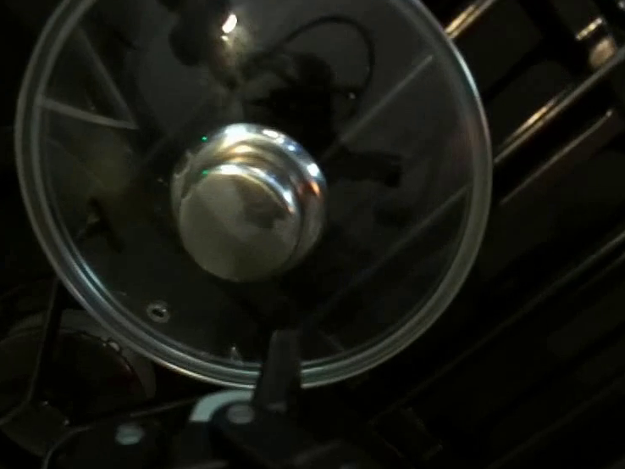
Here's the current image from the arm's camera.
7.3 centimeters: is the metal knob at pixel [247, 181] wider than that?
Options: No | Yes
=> No
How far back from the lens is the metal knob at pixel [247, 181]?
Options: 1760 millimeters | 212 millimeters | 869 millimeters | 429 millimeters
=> 212 millimeters
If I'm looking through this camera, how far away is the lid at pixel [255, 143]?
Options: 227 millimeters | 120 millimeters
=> 227 millimeters
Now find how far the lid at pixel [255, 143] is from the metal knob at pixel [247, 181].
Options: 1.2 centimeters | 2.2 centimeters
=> 2.2 centimeters
